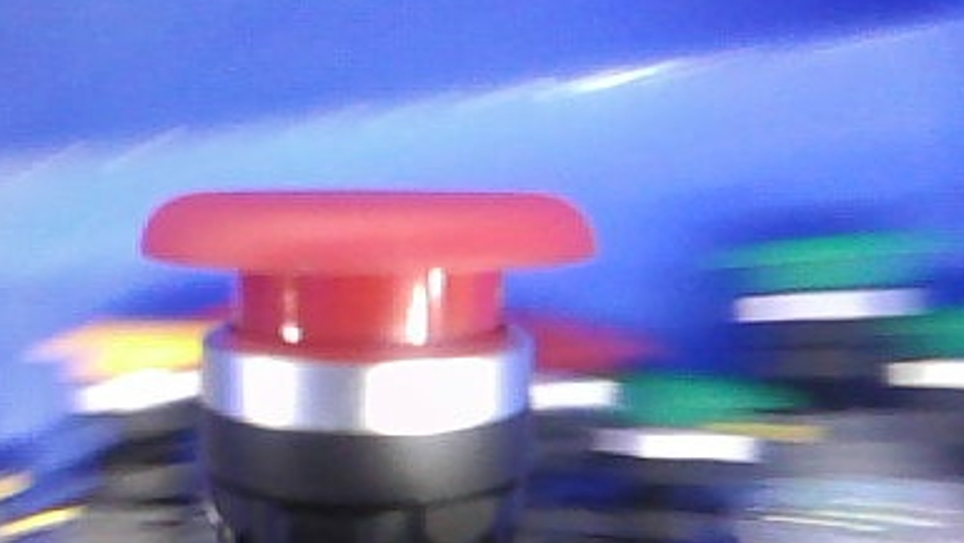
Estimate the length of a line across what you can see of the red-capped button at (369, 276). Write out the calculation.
True size ≈ 1.3 cm
Edges: (369, 193), (369, 356)
Apparent size = 356 - 193 = 163 px
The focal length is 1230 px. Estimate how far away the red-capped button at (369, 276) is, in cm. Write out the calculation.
Distance = focal length * true size / apparent size = 1230 * 1.3 / 163 = 9.8 cm
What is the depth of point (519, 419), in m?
0.106
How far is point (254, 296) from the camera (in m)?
0.102
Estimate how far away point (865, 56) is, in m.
0.284
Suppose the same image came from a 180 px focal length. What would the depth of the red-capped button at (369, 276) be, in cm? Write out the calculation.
Distance = focal length * true size / apparent size = 180 * 1.3 / 163 = 1.4 cm
